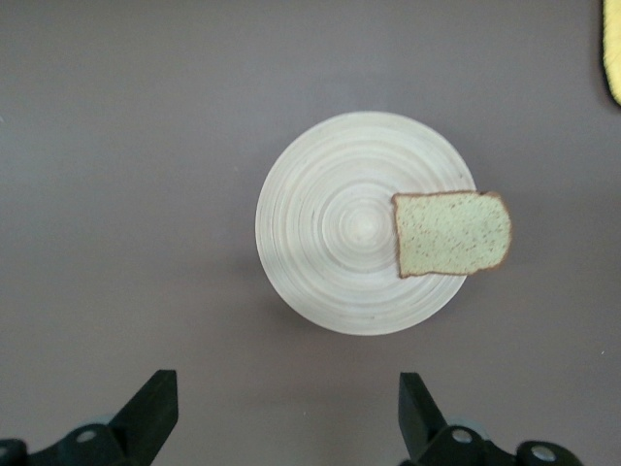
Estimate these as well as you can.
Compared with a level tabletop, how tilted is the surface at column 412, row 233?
19 deg

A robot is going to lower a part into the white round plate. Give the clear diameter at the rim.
27.6 cm

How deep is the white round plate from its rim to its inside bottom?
2.8 cm

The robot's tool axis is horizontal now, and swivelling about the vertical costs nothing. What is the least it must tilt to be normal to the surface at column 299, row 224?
77 deg

